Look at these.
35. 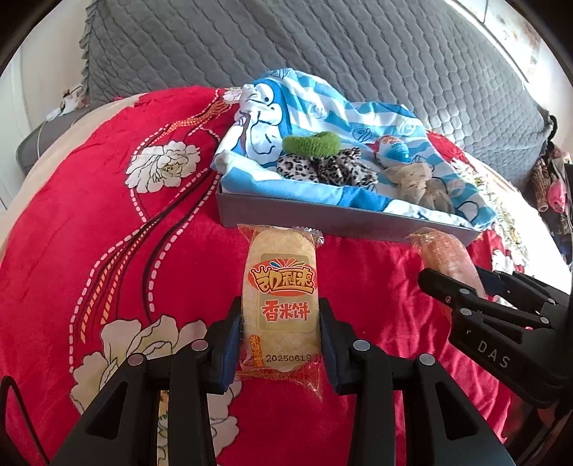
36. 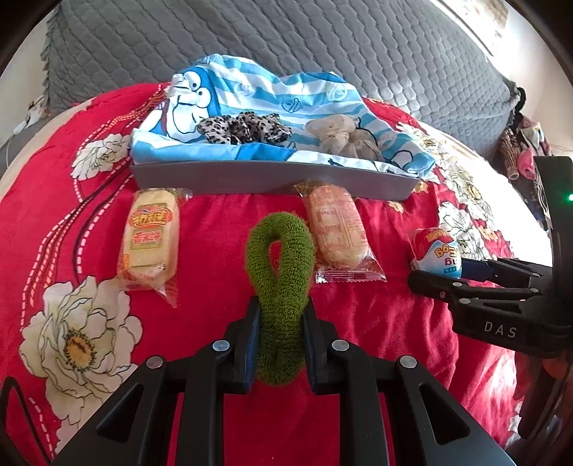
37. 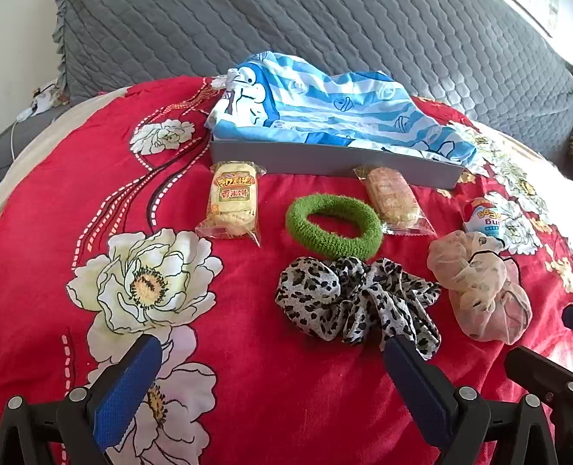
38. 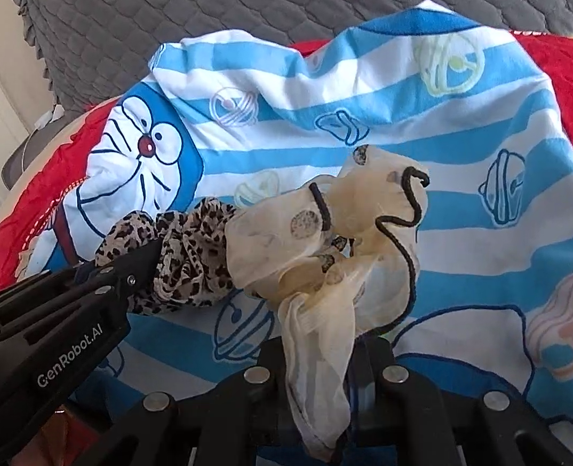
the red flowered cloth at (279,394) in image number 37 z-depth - 5.1 inches
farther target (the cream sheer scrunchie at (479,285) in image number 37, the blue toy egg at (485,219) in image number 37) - the blue toy egg
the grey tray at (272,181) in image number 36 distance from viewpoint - 7.6 inches
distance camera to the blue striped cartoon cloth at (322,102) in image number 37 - 16.5 inches
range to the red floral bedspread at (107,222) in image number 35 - 6.1 inches
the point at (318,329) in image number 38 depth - 3.2 inches
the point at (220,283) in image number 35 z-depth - 6.2 inches
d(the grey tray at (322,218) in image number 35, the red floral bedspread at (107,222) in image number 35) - 7.7 inches
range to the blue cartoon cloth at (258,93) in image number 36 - 11.6 inches
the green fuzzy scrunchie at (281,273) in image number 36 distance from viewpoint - 4.4 inches
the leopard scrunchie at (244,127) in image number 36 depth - 8.3 inches
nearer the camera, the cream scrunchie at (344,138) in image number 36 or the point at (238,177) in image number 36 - the point at (238,177) in image number 36
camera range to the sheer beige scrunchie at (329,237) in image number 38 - 3.7 inches
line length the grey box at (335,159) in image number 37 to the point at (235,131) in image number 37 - 4.2 inches
